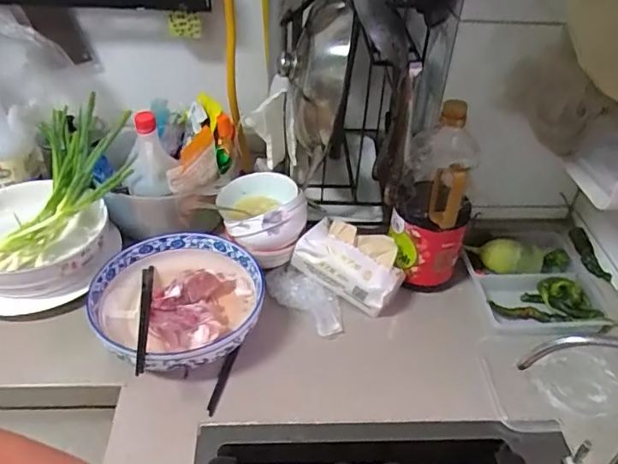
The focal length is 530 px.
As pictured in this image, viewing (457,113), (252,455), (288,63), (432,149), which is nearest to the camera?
(252,455)

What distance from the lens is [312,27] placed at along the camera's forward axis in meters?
0.86

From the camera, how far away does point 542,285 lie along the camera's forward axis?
836 mm

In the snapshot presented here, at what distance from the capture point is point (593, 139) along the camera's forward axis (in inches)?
28.80

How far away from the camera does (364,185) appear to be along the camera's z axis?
98.9cm

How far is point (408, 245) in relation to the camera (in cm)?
79.1

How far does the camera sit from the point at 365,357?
29.12 inches

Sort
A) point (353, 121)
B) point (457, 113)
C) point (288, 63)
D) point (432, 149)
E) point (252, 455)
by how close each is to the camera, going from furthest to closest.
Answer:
point (353, 121) > point (288, 63) > point (432, 149) > point (457, 113) > point (252, 455)

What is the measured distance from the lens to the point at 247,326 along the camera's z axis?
0.68 meters

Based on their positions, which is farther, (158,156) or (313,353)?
(158,156)

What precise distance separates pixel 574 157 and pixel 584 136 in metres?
0.03

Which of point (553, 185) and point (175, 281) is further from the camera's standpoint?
point (553, 185)

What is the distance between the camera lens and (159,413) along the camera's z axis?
0.65 meters

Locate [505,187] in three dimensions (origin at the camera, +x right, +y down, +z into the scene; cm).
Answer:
(33.0, -7.4, 89.9)

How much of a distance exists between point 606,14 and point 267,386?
23.77 inches

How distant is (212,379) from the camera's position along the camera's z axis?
691mm

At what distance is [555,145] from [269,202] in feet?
1.39

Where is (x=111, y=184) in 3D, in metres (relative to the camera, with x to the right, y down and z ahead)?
(-0.308, -0.074, 0.834)

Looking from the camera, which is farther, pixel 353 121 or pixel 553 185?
pixel 353 121

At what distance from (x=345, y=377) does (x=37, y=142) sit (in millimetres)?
653

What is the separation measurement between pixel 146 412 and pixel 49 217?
322 mm

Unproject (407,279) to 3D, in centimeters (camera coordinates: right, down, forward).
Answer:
(15.1, 7.2, 81.4)

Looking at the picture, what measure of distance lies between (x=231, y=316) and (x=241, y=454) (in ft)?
0.60
